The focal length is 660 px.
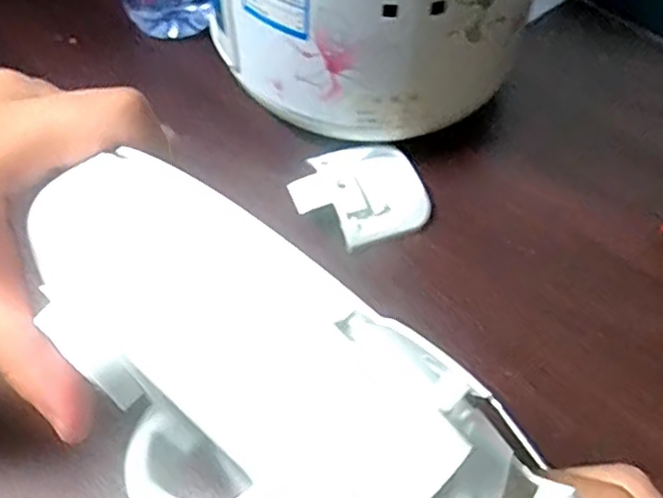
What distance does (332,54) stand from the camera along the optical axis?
0.366 meters

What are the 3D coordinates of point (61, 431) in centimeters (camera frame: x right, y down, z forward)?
(-7.8, 5.2, 19.0)

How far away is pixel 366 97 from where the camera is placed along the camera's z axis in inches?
15.21

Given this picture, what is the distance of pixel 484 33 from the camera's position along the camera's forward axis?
14.54 inches

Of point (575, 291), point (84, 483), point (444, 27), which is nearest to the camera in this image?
point (84, 483)

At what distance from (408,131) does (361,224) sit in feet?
0.227

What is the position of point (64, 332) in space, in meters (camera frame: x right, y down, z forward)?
(-0.078, 0.024, 0.194)

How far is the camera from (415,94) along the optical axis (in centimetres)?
38.4

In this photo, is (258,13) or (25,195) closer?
(25,195)

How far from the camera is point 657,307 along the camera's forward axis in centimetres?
38.5

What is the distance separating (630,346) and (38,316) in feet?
1.029

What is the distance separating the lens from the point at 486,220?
414 millimetres

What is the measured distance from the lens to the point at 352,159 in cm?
42.2

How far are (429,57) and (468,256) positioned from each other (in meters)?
0.119

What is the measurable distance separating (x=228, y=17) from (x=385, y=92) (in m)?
0.104

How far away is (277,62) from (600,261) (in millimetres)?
227

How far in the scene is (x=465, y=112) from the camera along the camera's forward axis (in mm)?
435

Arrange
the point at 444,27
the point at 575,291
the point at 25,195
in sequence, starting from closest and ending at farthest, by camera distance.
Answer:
the point at 25,195
the point at 444,27
the point at 575,291

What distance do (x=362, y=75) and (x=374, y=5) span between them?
46 mm

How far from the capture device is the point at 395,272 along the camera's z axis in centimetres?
38.7

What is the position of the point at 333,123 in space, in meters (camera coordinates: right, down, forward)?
(0.001, -0.078, 0.410)

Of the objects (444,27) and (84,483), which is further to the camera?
(444,27)
